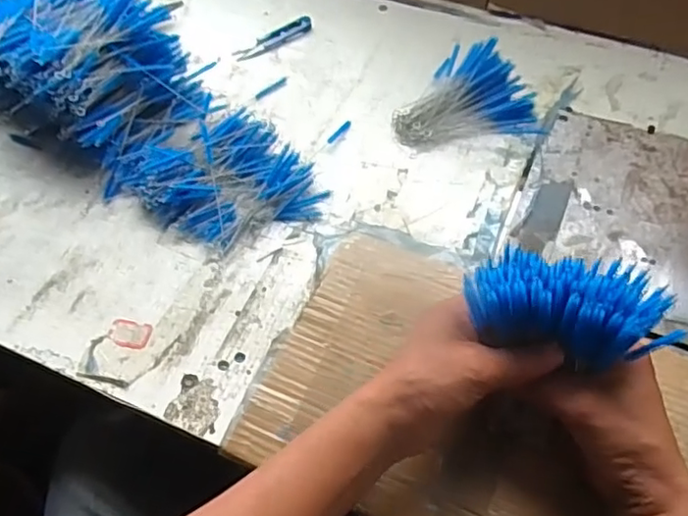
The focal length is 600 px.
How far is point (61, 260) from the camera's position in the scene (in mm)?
553

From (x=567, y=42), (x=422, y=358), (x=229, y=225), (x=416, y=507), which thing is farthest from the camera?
(x=567, y=42)

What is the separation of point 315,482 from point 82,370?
0.244m

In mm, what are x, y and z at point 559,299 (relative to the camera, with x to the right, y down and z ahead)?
(131, 25, 365)

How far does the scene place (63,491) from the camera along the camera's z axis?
20.69 inches

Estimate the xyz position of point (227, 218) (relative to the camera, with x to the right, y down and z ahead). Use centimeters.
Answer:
(-11.0, -3.7, 56.4)

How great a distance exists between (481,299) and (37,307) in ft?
1.264

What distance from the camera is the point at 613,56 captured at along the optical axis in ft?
2.289

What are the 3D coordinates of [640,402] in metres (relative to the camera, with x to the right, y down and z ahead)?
(0.184, 0.090, 0.376)

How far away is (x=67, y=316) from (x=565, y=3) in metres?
0.648

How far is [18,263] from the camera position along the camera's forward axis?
557mm

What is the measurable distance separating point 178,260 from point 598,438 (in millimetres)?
371

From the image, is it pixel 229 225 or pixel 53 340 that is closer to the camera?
pixel 53 340

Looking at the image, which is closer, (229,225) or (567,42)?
(229,225)

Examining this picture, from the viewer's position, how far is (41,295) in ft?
1.747

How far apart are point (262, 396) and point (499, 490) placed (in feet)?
0.611

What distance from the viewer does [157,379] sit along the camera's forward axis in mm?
480

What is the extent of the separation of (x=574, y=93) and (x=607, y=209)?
0.554 feet

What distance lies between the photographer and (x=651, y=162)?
582 mm

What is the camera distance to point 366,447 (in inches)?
14.18

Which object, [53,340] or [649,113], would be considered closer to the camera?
[53,340]

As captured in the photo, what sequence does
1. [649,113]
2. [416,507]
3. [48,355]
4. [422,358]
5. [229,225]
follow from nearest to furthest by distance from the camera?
[422,358]
[416,507]
[48,355]
[229,225]
[649,113]

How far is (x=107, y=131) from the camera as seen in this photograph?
1.925 ft
